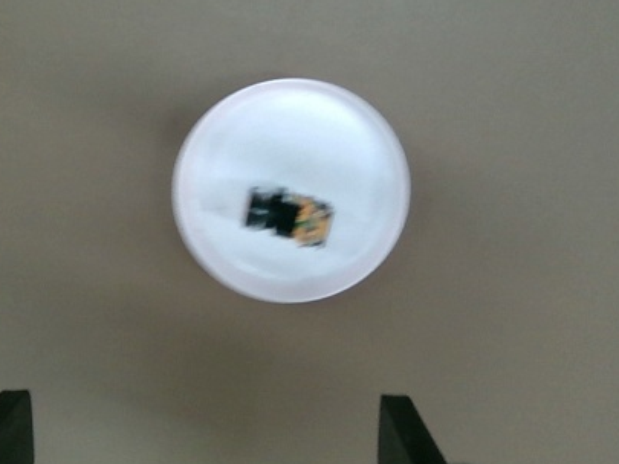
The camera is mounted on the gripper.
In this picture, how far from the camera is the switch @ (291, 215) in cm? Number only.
47.2
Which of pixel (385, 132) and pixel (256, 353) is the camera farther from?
pixel (256, 353)
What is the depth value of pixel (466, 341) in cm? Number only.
53.7
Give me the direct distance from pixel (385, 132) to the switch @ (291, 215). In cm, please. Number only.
9.9
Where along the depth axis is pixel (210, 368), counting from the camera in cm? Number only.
54.1
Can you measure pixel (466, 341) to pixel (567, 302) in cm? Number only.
9.0
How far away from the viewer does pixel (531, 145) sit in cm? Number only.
48.5
